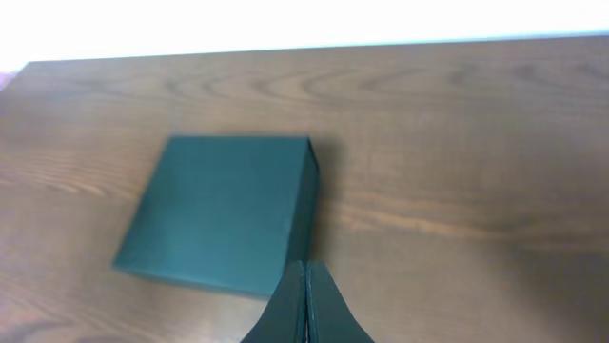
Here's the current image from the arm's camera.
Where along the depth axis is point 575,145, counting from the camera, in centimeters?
38 centimeters

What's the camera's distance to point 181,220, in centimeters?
35 centimeters

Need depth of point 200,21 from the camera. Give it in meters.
0.62 meters

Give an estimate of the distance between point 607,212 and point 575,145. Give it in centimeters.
9 centimeters

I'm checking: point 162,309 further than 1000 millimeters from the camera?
no

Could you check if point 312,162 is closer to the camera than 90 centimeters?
yes

